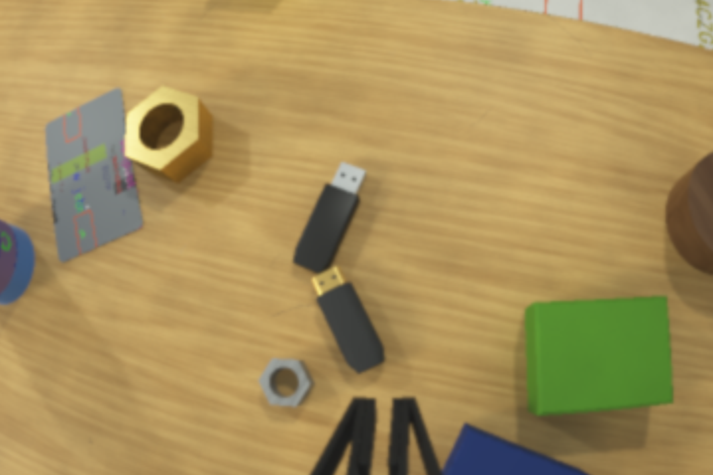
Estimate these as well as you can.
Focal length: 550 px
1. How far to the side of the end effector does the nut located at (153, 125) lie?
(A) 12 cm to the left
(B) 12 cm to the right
(A)
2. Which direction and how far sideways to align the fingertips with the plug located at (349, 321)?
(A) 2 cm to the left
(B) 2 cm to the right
(A)
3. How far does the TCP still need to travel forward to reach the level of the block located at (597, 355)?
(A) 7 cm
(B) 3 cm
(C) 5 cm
(A)
